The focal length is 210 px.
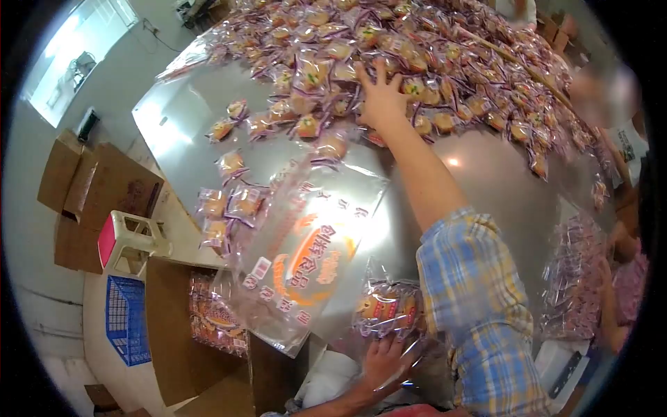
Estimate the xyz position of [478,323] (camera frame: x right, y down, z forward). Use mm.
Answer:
(139, 109, 140)

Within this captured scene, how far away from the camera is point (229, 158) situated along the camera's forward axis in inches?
17.76

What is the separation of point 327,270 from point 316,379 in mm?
317

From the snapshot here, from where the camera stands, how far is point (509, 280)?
5.66 inches

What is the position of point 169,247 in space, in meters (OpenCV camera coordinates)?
(-1.062, 0.276, 1.116)

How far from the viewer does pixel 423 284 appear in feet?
0.717

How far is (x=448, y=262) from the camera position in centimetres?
18.4

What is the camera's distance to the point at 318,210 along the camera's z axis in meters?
0.411

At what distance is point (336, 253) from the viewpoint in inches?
14.91

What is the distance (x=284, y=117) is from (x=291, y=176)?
0.171 metres

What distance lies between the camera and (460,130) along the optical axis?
1.395ft

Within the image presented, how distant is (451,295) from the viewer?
0.560 ft

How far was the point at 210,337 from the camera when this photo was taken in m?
0.516

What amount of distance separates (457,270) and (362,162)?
316mm

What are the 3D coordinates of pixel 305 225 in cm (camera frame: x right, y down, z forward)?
(-4.5, 3.7, 40.4)
